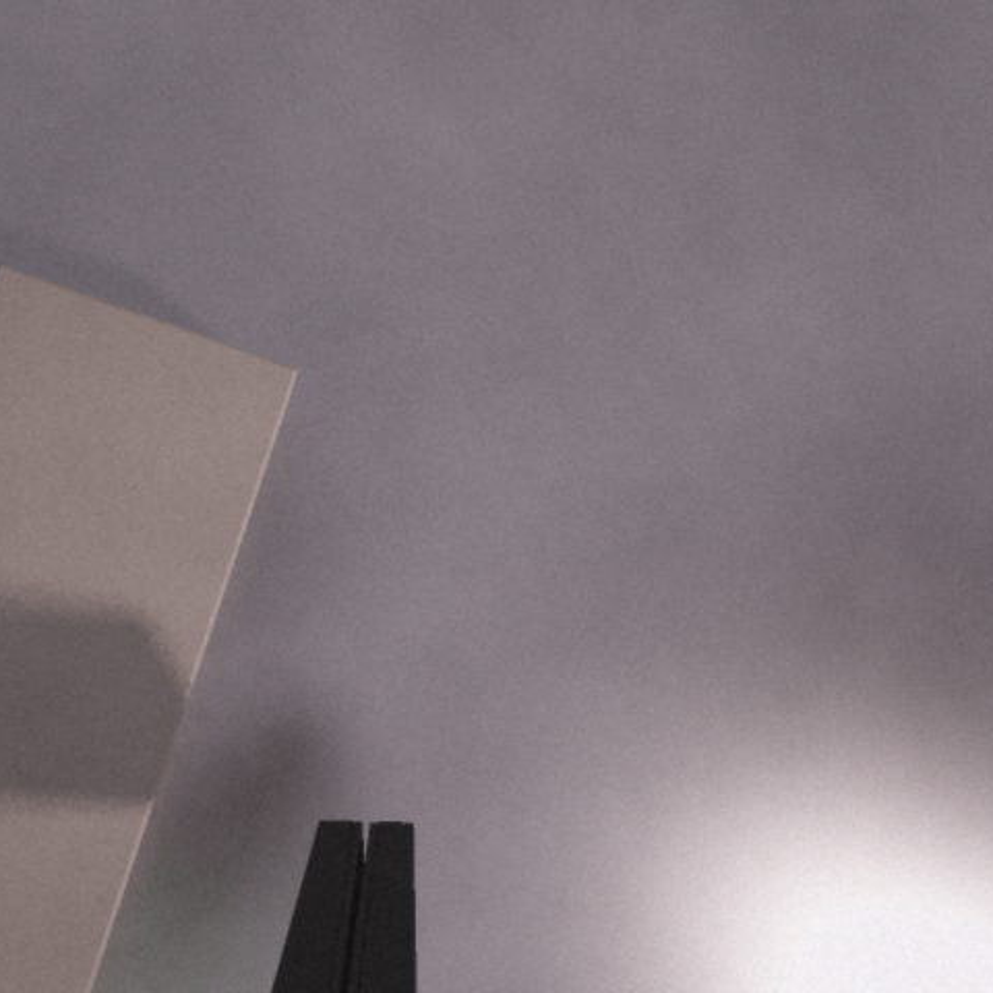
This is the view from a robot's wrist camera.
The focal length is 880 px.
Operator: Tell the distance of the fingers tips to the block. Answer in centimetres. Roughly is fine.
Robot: 5
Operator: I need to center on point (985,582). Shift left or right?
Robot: right
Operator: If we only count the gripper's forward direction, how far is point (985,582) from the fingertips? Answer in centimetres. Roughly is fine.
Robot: 8
